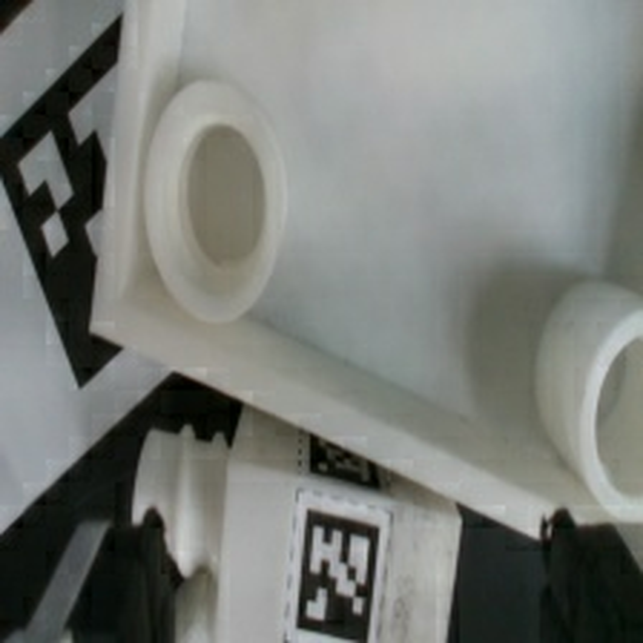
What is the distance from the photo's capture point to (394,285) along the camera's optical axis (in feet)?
0.464

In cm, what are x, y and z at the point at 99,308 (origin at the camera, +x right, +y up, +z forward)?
(-5.6, 0.1, 11.3)

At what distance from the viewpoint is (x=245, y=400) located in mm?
118

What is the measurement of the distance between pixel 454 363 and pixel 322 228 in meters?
0.049

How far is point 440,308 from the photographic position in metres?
0.143

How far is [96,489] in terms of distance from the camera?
148mm

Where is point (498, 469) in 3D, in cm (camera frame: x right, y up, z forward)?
(4.8, -2.4, 12.6)

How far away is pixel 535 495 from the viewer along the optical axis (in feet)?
0.407

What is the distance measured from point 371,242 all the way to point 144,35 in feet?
0.229

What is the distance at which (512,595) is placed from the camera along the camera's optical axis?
0.511 ft

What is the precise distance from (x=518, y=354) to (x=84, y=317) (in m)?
0.137

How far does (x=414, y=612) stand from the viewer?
12.6 cm

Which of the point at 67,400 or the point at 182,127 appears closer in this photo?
the point at 182,127

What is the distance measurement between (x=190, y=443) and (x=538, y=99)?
4.64 inches

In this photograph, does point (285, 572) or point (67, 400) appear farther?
point (67, 400)

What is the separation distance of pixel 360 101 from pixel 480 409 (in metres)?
0.067

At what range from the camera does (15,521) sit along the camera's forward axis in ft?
0.489

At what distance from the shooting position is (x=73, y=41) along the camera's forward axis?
13.4 cm

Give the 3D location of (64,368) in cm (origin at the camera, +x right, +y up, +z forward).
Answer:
(-8.3, -0.9, 14.4)

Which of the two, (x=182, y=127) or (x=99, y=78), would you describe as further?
(x=99, y=78)

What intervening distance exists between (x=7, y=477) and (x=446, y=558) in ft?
0.455
